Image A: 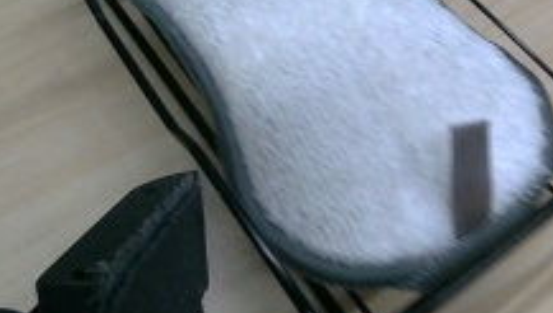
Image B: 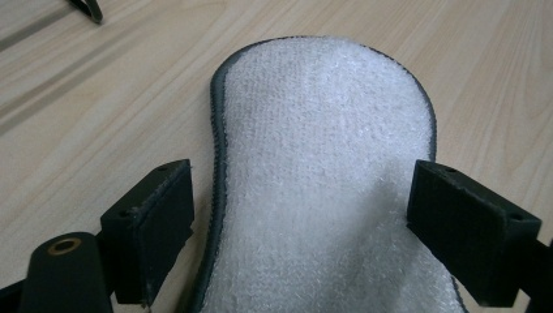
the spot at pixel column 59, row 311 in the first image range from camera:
0.068 meters
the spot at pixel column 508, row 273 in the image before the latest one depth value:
0.181 meters
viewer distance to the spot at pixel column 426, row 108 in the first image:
0.149 meters
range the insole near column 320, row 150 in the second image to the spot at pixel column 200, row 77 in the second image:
0.068 meters
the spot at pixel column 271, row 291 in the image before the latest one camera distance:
0.178 meters
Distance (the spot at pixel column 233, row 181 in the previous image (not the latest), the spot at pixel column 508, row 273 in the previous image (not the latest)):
0.102 meters
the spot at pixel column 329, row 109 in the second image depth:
0.111 meters
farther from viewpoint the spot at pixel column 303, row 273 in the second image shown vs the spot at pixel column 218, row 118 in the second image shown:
the spot at pixel column 218, row 118 in the second image shown
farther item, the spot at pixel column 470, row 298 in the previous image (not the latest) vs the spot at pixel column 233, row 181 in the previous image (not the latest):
the spot at pixel column 470, row 298 in the previous image (not the latest)
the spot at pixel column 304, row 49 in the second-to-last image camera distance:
0.160 meters
